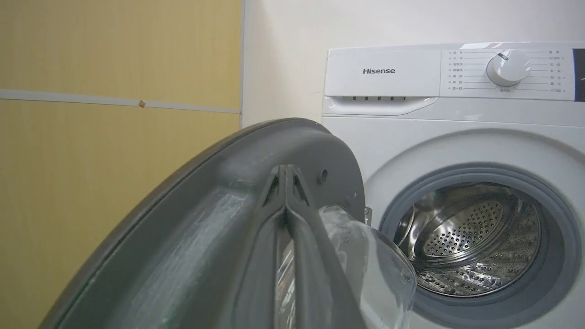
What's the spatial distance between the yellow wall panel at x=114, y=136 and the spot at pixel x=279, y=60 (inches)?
It comes to 26.1 inches.

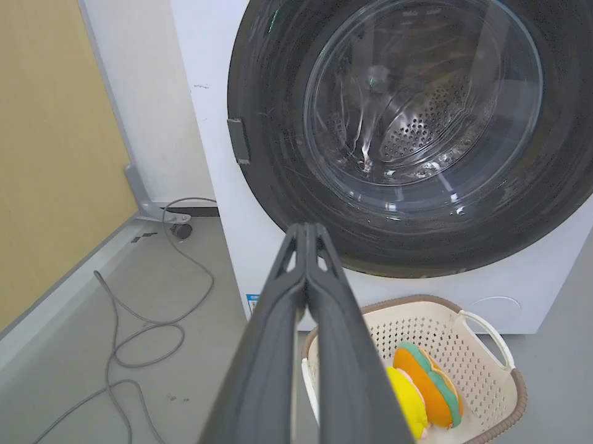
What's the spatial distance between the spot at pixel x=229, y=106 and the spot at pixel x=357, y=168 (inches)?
It comes to 8.5 inches.

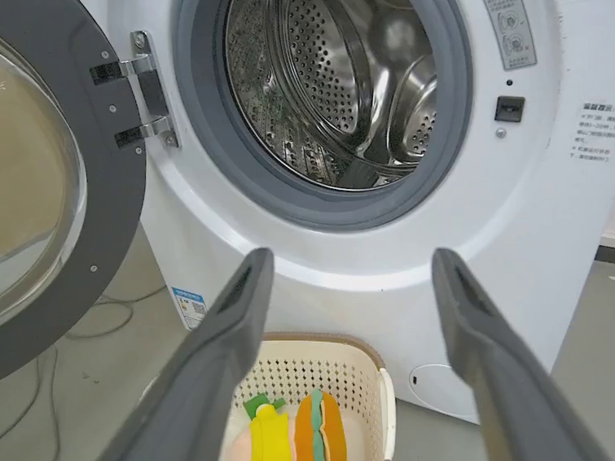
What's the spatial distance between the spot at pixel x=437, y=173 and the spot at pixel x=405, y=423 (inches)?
It comes to 16.3 inches.

